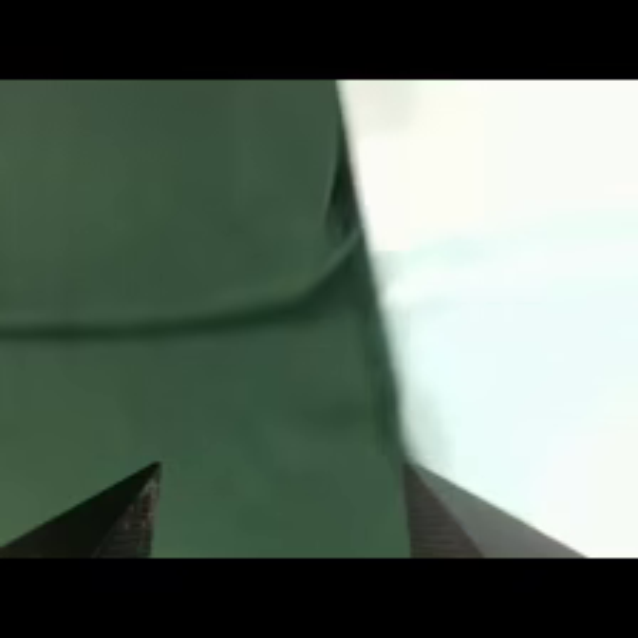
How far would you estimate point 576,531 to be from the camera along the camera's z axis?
26.9cm

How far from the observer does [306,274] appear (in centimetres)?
28.0

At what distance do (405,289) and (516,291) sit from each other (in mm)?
43

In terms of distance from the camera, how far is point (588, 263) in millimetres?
234

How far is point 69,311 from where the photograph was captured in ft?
1.045

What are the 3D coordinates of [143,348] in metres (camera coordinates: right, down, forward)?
(-0.064, -0.003, 0.313)

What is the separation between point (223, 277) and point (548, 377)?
143 millimetres

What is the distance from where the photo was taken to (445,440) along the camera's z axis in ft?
0.919

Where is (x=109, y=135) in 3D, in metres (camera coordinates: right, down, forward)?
(-0.077, -0.101, 0.302)

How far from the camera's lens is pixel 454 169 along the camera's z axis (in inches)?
9.56

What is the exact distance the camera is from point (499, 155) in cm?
23.4

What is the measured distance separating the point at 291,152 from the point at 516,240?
0.095 meters

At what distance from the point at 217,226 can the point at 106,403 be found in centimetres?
10.0

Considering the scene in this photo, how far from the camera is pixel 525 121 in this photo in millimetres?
227

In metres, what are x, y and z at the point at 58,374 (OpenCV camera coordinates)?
(-0.106, 0.010, 0.315)

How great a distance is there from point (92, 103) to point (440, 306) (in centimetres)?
18.2

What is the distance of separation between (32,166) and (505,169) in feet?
0.734

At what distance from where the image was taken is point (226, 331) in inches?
11.95
